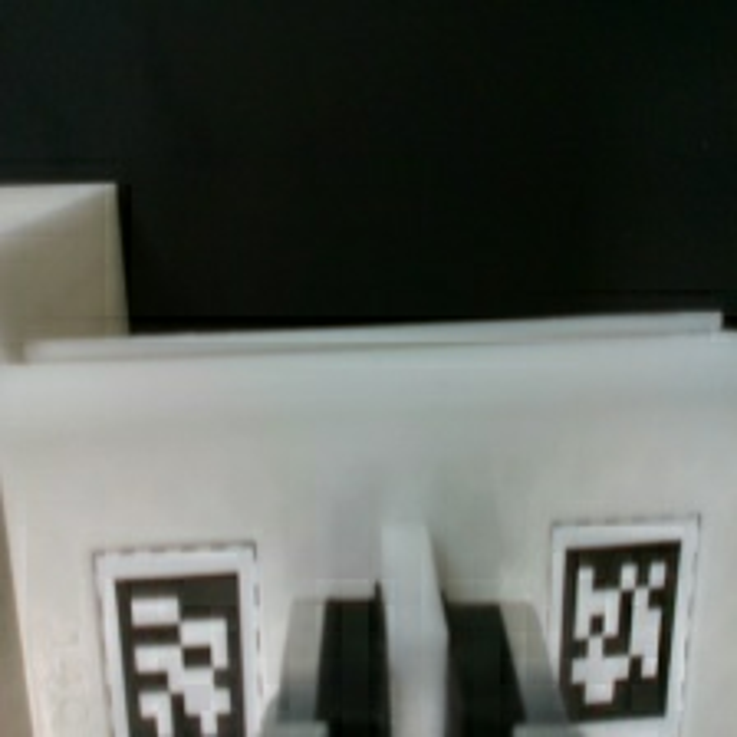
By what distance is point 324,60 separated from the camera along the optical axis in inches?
4.81

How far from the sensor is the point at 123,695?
11.3cm

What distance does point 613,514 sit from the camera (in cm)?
11.1

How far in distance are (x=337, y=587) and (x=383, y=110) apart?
63 mm

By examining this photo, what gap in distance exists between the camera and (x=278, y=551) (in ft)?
0.358

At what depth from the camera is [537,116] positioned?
0.410 feet

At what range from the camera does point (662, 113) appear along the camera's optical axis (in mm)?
125

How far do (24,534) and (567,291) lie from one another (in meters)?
0.126

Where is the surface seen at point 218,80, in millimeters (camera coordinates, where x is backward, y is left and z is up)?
(-123, 36, 37)

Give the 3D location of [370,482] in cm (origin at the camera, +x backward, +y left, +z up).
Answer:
(-10.7, 0.1, -1.4)

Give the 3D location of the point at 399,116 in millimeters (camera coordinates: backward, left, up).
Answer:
(-124, -6, 33)

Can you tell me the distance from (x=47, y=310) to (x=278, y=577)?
56mm

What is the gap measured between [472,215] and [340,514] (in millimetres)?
53

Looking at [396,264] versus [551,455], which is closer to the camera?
[551,455]

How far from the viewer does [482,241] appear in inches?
5.10

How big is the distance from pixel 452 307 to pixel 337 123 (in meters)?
0.038

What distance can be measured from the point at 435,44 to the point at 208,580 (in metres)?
0.085

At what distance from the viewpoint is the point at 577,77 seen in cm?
12.3

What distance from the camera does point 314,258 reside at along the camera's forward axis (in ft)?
0.426
